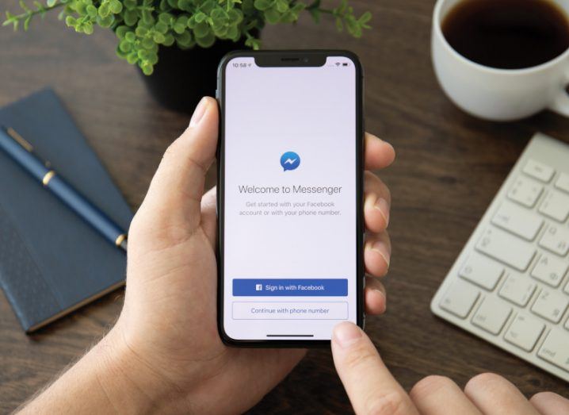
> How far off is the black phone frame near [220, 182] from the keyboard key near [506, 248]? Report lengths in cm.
15 cm.
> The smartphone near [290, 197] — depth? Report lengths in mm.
523 mm.
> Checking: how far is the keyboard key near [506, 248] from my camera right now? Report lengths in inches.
22 in.
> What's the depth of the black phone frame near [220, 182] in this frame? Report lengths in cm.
52 cm.
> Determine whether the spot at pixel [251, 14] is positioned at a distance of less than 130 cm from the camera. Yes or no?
Yes.
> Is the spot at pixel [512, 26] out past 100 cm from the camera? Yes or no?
No.
